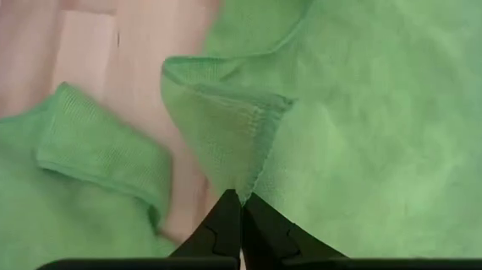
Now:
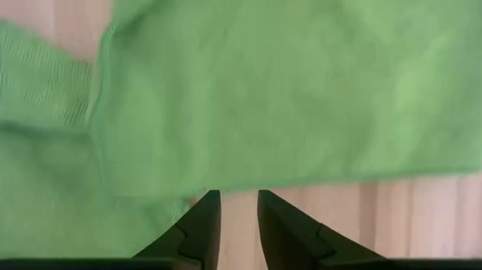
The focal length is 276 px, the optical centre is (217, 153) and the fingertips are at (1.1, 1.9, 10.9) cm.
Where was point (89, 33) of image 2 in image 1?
[131, 101]
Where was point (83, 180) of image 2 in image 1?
[106, 222]
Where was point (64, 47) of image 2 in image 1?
[111, 110]
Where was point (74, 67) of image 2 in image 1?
[118, 129]
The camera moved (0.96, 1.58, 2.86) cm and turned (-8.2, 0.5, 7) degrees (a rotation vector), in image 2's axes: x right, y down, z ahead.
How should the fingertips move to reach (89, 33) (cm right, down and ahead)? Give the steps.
Match in image 1: (131, 101)
Lens distortion: small
Without the rotation = (131, 101) rotated by (8.2, -0.5, -7) degrees = (117, 70)
Shift in y = 70 - 33 = 37 px
Pixels from centre = 70 - 153 = -83 px
Depth = (focal length * move down - pixels from centre * move ahead) / shift = (276 * 1.58 - (-83) * 2.86) / 37 = (436.08 - (-237.38)) / 37 = 673.46 / 37 = 18.2 cm
Right of the camera = (x - centre x) * depth / focal length = (89 - 217) * 18.2 / 276 = -8.4 cm
Down from the camera = (y - centre y) * depth / focal length = (33 - 153) * 18.2 / 276 = -7.9 cm
Offset = (right, down, depth) - fingertips = (-8.4, -7.9, 18.2) - (1.1, 1.9, 10.9) = (-9.5, -9.8, 7.3) cm
Is that point where the fingertips would close? no
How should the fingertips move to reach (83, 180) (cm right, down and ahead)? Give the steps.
Match in image 1: (106, 222)
Lens distortion: small
Without the rotation = (106, 222) rotated by (8.2, -0.5, -7) degrees = (113, 194)
Shift in x = 113 - 83 = 30 px
Pixels from centre = 113 - 217 = -104 px
Depth = (focal length * move right - pixels from centre * move ahead) / shift = (276 * 0.96 - (-104) * 2.86) / 30 = (264.96 - (-297.44)) / 30 = 562.4 / 30 = 18.7 cm
Right of the camera = (x - centre x) * depth / focal length = (83 - 217) * 18.7 / 276 = -9.1 cm
Down from the camera = (y - centre y) * depth / focal length = (180 - 153) * 18.7 / 276 = 1.8 cm
Offset = (right, down, depth) - fingertips = (-9.1, 1.8, 18.7) - (1.1, 1.9, 10.9) = (-10.2, -0.1, 7.8) cm
Is that point where the fingertips would close? no
